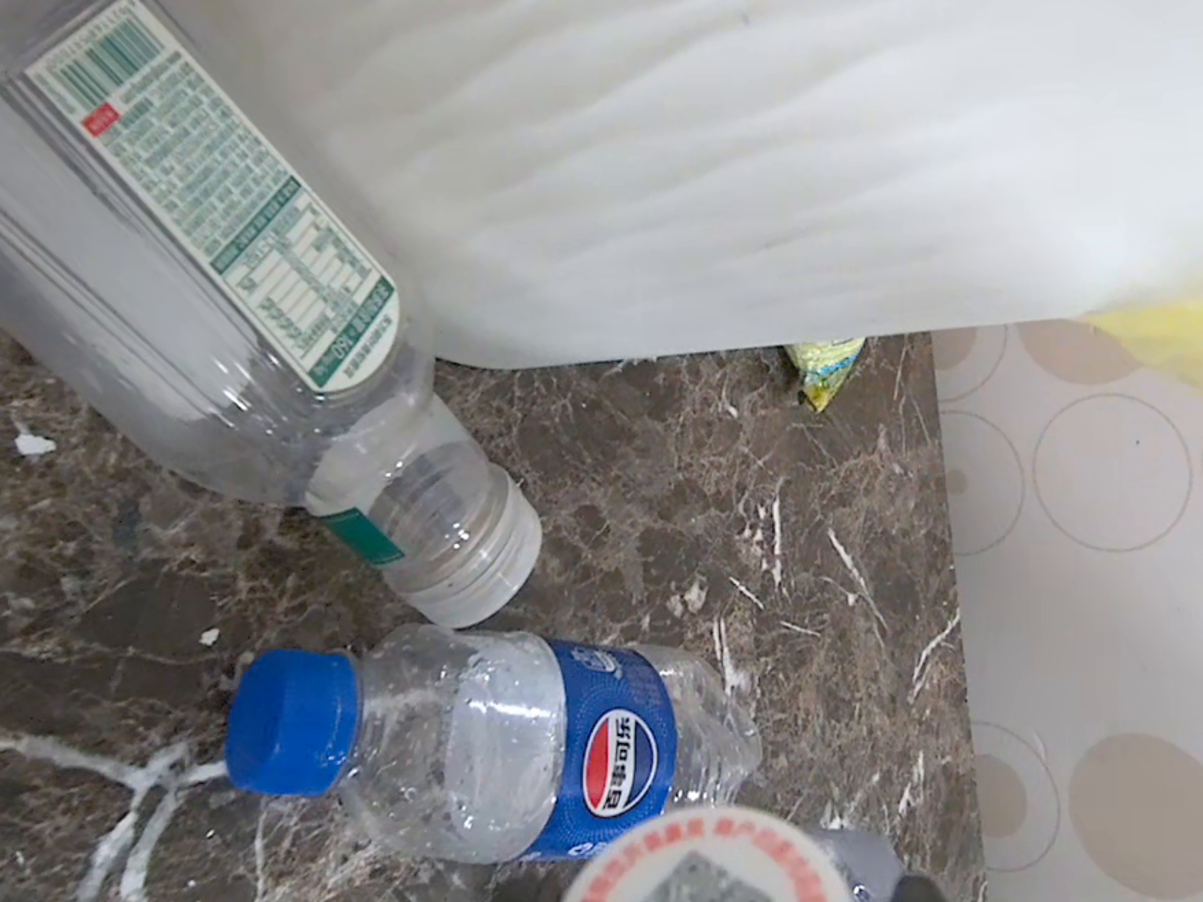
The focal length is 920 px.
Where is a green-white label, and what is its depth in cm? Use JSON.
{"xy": [124, 80], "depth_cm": 16.3}
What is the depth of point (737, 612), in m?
0.412
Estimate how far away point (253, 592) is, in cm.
23.3
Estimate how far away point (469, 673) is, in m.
0.232
